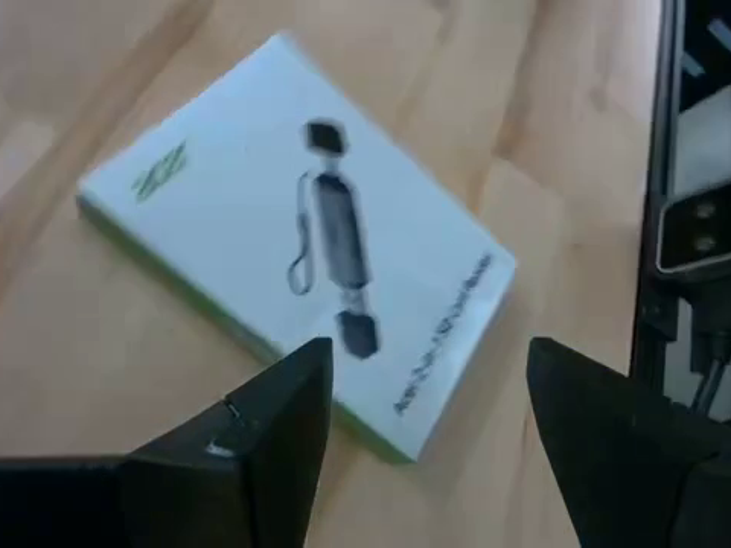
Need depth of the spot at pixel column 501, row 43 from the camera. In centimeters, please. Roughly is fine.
Looks like 24 cm.
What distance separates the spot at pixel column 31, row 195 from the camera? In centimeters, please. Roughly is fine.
14 cm.
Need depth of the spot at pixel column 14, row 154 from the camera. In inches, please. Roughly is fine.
Close to 5 in.
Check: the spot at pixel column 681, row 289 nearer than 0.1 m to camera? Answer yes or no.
No.
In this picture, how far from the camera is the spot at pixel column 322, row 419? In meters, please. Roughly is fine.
That's 0.09 m.
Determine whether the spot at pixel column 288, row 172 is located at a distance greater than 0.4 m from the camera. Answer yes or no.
No.
